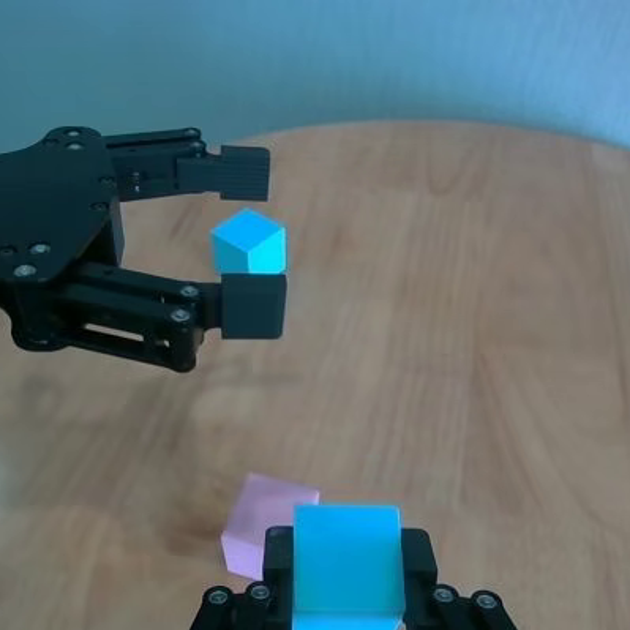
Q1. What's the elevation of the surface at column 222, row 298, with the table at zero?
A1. 12.7 cm

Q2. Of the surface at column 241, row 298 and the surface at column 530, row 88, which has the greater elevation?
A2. the surface at column 241, row 298

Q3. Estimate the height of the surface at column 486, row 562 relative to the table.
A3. 0.0 cm

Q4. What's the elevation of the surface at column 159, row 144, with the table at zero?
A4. 12.7 cm

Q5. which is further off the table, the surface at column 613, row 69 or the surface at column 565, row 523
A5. the surface at column 613, row 69

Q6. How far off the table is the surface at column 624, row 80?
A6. 4.4 cm

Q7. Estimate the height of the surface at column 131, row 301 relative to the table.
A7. 13.2 cm

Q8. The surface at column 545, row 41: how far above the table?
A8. 5.4 cm

